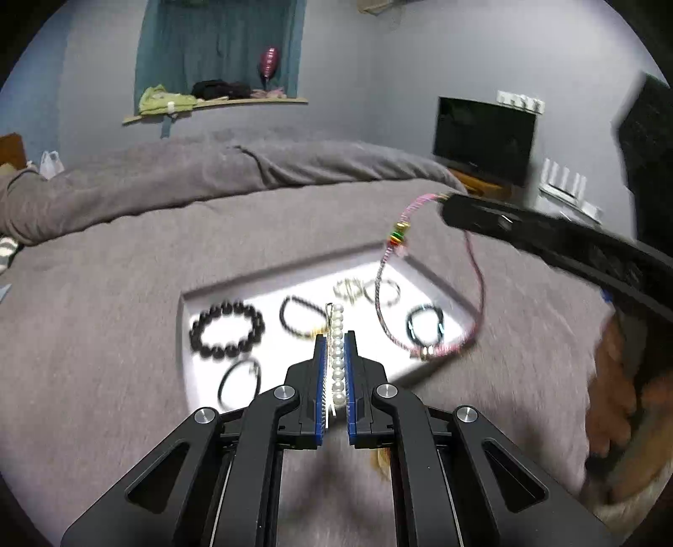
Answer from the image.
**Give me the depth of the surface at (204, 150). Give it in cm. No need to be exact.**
73 cm

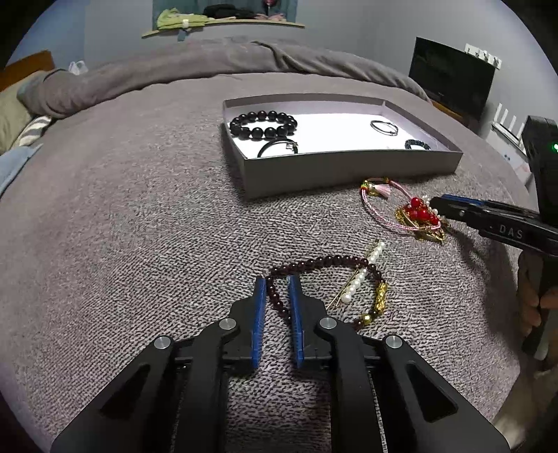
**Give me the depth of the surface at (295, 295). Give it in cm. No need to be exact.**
10 cm

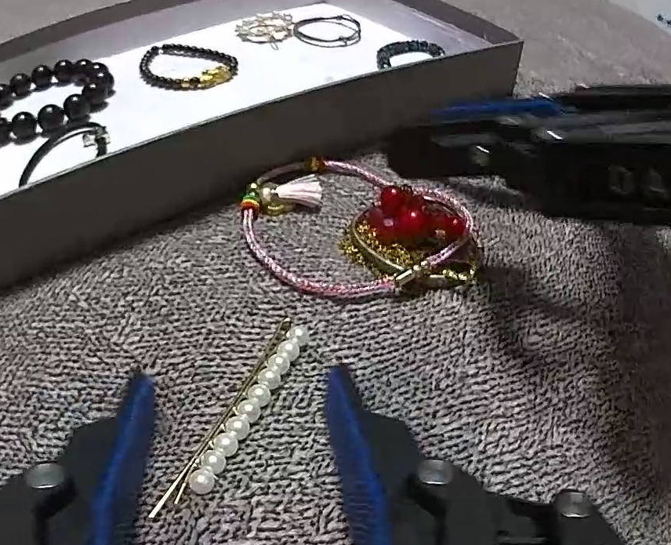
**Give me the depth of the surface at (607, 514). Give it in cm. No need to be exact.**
10 cm

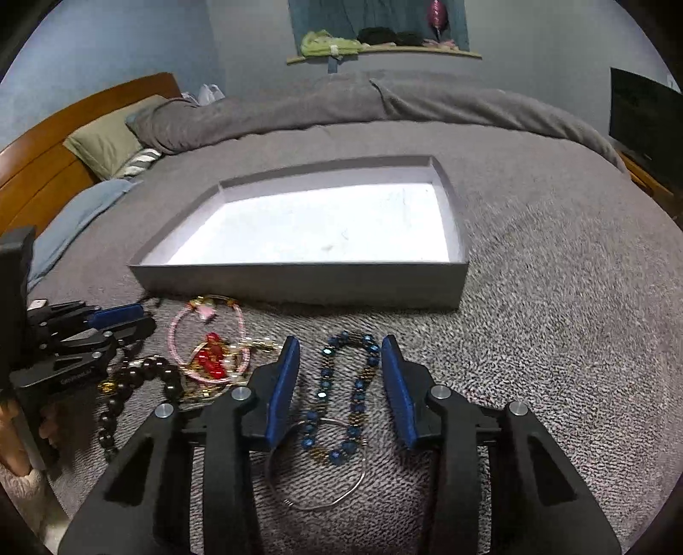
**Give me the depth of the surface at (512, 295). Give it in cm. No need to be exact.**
15 cm

